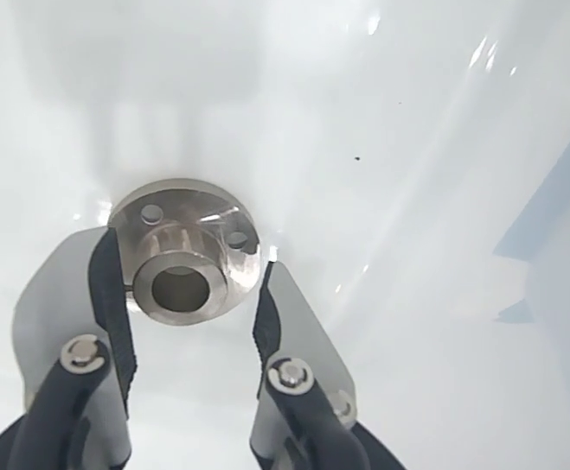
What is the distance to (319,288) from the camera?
0.166 meters

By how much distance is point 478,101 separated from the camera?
142 mm

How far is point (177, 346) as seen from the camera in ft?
0.547

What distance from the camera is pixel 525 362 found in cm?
22.1

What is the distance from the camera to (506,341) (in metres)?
0.205

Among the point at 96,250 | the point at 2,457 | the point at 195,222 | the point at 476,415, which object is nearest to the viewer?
the point at 2,457

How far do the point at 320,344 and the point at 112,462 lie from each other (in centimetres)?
5.7

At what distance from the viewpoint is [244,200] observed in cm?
14.1

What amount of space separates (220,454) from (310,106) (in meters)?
0.177

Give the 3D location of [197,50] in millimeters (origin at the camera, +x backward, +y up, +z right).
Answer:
(-117, 52, -24)

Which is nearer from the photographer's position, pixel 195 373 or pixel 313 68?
pixel 313 68

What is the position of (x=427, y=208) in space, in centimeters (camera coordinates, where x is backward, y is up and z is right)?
(-15.7, 0.9, 4.8)

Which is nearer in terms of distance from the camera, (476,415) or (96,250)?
(96,250)

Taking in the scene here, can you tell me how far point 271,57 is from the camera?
123 mm

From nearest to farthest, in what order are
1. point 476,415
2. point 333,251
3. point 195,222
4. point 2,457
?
1. point 2,457
2. point 195,222
3. point 333,251
4. point 476,415

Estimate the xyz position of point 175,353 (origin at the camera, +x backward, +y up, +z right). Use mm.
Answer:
(-169, -51, -46)

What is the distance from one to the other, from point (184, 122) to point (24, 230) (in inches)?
2.65

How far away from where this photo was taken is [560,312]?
203 mm

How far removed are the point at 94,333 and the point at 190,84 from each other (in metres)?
0.076

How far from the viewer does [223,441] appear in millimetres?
204

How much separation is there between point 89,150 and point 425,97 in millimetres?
103

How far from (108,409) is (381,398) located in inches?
6.21

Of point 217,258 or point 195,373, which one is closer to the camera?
point 217,258
